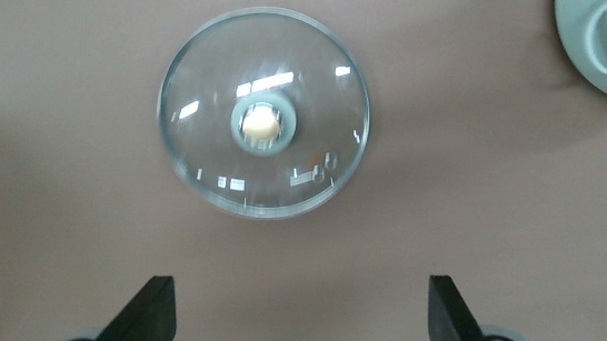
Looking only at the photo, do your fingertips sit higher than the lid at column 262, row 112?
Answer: No
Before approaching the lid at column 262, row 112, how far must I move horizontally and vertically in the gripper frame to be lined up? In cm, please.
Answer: Left by 6.2 cm, then up by 4.6 cm
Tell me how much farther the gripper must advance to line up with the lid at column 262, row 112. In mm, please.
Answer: 304 mm
